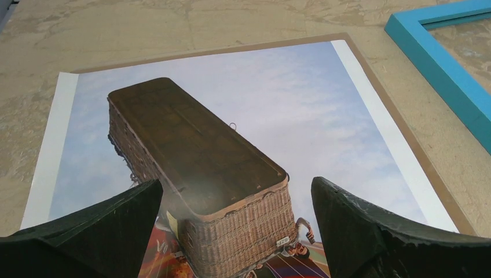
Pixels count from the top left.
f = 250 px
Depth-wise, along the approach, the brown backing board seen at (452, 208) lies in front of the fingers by 5 mm.
